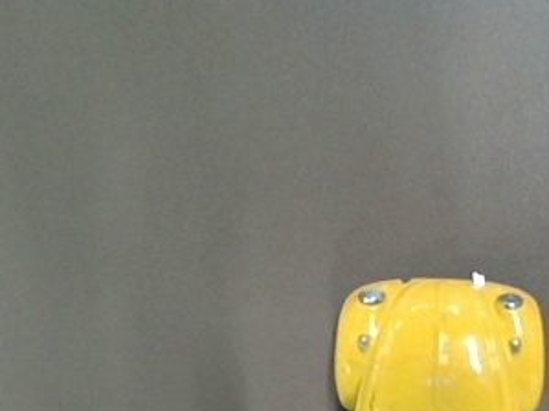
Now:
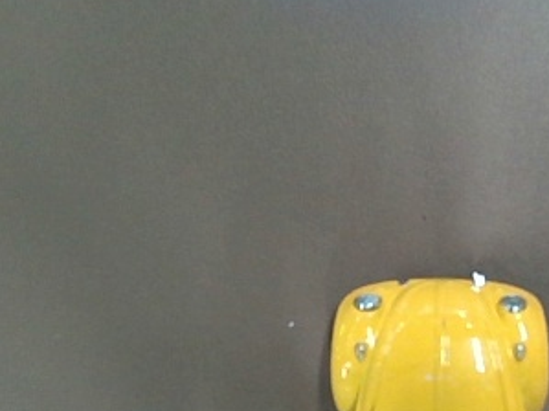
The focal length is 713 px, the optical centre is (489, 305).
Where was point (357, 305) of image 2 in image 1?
moved
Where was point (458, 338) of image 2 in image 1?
moved
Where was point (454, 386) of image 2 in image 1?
moved
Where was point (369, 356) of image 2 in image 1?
moved
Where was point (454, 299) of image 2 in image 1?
moved
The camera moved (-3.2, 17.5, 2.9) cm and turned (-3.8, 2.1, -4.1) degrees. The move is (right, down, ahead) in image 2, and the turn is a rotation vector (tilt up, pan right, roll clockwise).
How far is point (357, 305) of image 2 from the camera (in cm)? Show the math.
Same point in image 1: it moved, so can't triangulate
Estimated depth ≈ 14.8 cm
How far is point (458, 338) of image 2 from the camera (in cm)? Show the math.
Same point in image 1: it moved, so can't triangulate
Estimated depth ≈ 14.3 cm
